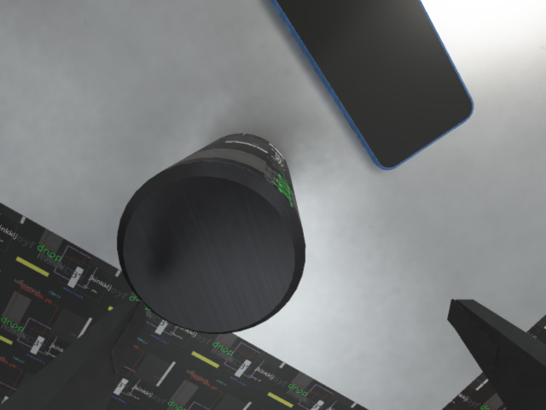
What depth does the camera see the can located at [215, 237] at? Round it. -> 11 centimetres
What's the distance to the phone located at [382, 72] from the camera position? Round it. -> 20 centimetres
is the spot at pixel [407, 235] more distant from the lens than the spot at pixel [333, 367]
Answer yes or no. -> No
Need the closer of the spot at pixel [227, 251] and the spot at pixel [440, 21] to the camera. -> The spot at pixel [227, 251]
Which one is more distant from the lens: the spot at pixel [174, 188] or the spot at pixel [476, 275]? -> The spot at pixel [476, 275]
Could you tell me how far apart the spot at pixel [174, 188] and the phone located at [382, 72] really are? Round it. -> 16 centimetres
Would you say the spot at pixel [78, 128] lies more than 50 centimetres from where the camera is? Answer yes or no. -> No
